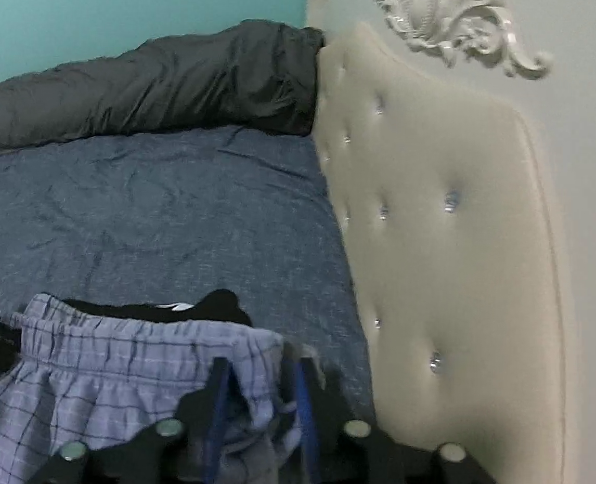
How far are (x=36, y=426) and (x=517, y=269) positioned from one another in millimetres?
270

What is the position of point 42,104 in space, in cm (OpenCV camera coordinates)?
(-72.6, -44.6, 65.3)

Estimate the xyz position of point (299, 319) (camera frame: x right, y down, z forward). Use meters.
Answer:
(0.002, 0.103, 0.413)

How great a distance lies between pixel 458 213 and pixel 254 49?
636 millimetres

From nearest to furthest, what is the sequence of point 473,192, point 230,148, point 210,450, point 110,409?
point 210,450 < point 110,409 < point 473,192 < point 230,148

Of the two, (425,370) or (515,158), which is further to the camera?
(425,370)

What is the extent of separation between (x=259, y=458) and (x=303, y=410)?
1.26 inches

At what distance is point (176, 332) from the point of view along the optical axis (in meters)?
0.12

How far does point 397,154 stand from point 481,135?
13.6 cm

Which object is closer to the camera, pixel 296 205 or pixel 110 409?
pixel 110 409

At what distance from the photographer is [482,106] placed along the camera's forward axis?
0.20 m

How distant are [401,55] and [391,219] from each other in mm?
204

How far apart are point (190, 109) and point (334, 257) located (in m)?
0.53

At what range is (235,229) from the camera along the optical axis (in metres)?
0.53

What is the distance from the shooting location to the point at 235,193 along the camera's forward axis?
59.9 cm

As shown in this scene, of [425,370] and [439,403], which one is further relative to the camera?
[425,370]

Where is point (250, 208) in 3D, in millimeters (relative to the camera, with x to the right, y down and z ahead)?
(-83, -61, 568)

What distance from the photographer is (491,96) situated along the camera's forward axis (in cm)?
19.0

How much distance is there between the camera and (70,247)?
471mm

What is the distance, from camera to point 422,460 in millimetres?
61

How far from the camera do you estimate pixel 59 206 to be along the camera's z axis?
54.3 centimetres

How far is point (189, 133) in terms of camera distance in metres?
0.75

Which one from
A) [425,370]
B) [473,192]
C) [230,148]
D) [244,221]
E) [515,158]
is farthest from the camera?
[230,148]
